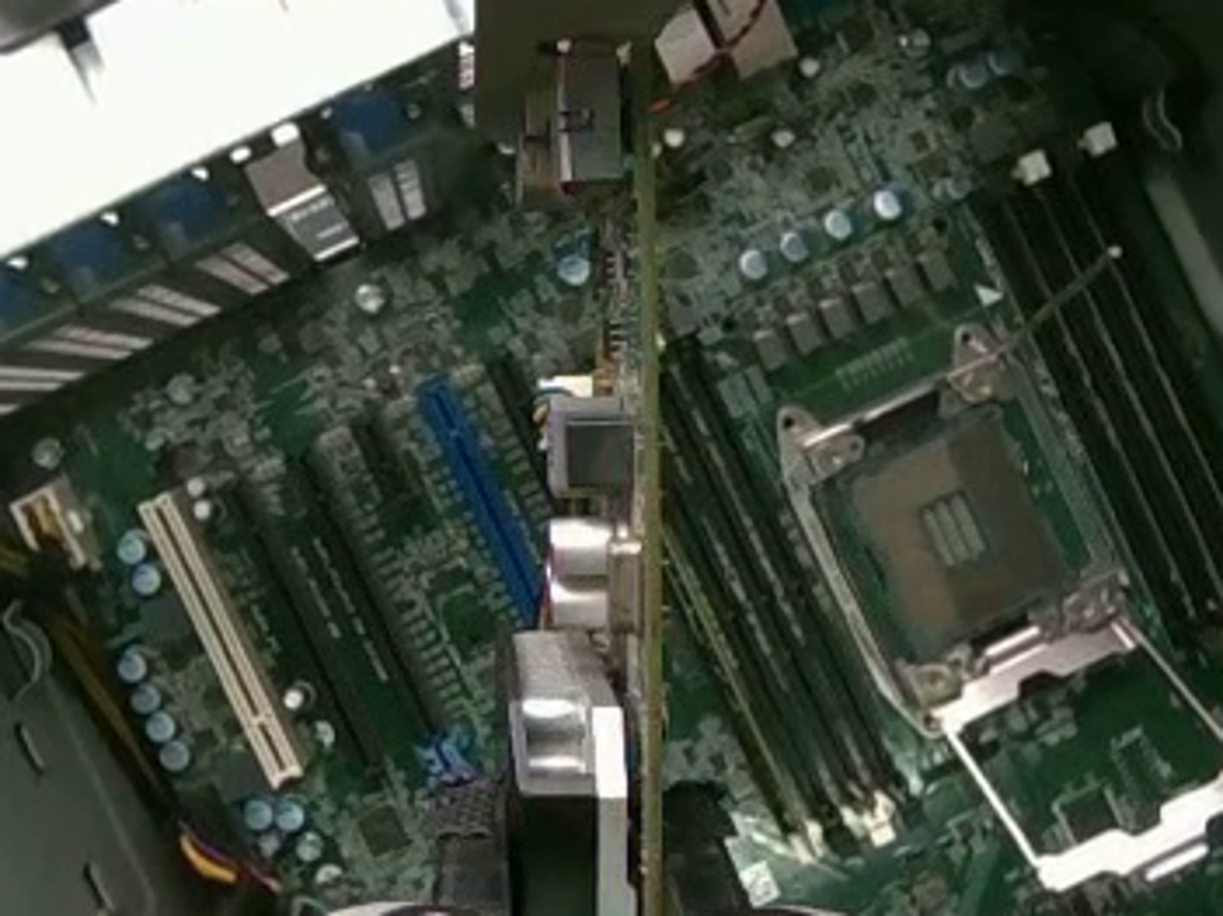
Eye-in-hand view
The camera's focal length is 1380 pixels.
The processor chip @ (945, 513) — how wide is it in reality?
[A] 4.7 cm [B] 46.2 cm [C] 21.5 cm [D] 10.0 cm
A
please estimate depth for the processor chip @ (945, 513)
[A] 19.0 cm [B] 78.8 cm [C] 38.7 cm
C
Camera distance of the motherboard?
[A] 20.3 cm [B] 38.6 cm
B
